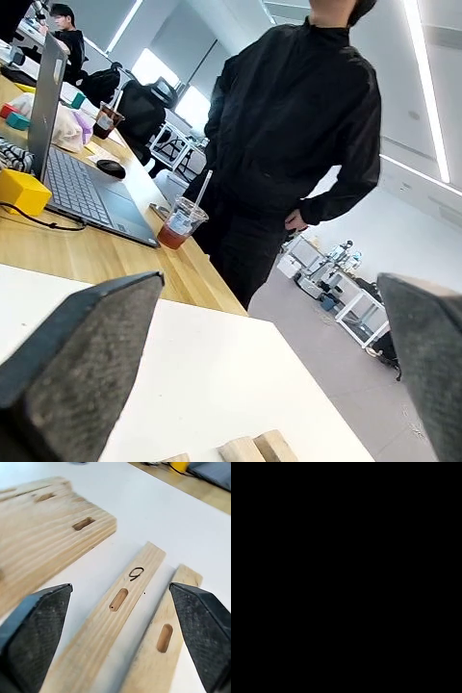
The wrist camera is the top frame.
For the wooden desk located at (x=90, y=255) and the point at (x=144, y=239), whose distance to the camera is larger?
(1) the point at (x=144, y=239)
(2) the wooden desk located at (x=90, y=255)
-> (1) the point at (x=144, y=239)
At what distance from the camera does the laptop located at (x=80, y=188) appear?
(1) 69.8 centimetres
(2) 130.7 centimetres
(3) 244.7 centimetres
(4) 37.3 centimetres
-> (1) 69.8 centimetres
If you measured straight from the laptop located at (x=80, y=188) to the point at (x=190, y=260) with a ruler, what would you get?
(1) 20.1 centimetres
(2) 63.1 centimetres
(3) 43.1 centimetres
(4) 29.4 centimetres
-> (4) 29.4 centimetres
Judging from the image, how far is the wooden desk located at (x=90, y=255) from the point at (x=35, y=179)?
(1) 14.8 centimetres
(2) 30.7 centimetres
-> (1) 14.8 centimetres
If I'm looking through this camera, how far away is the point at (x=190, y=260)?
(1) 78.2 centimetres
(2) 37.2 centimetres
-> (1) 78.2 centimetres
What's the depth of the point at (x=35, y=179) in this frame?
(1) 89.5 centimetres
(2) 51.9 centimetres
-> (2) 51.9 centimetres
